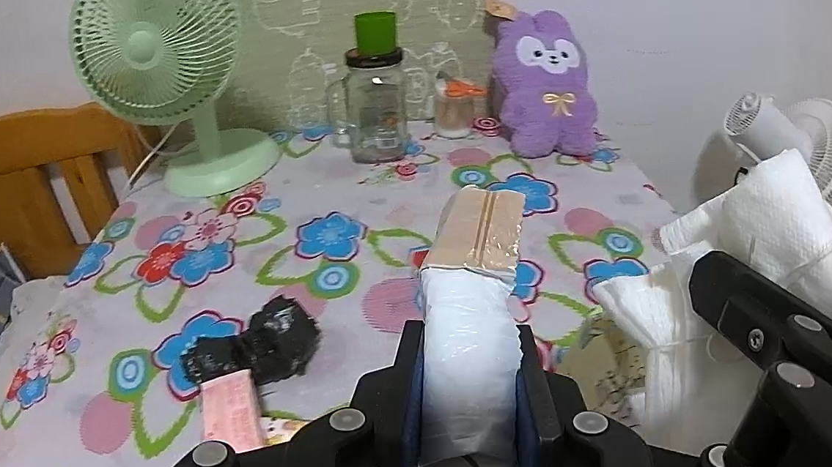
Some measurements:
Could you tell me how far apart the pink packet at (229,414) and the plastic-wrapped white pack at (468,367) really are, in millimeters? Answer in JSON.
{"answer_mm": 218}
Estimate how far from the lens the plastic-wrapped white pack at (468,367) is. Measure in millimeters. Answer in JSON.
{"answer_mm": 97}
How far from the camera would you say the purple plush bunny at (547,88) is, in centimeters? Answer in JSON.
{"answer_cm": 56.3}
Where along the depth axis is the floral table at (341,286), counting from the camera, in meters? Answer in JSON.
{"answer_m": 0.380}
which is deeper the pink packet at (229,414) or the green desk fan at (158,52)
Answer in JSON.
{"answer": "green desk fan"}
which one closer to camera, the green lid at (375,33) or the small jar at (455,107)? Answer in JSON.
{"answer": "green lid"}
